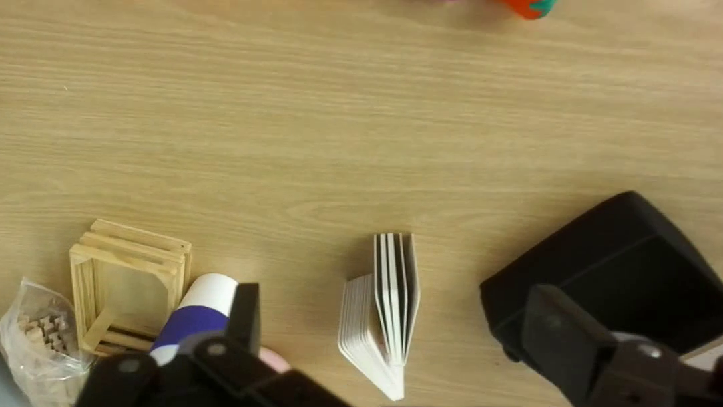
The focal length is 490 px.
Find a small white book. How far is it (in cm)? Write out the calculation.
Position in the image: (380, 295)
Opposite edges: (368, 377), (392, 233)
Apparent span = √((392 - 368)² + (377 - 233)²) = 146 px
Real span ≈ 14.6 cm
Depth = focal length · real span / apparent span = 490 · 14.6 / 146 = 49.0 cm
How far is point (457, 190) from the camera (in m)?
0.46
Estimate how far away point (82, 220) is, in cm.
54.9
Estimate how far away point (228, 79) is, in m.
0.43
